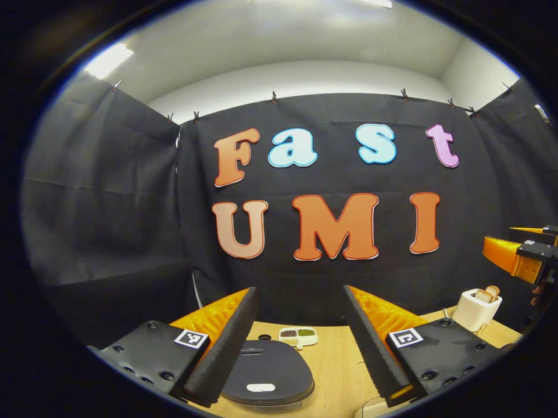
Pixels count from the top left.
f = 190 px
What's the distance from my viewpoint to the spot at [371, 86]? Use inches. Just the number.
35.0
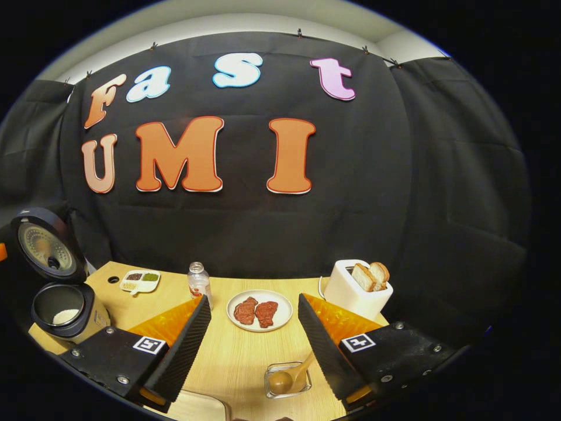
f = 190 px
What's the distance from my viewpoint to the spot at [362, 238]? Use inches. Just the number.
29.4
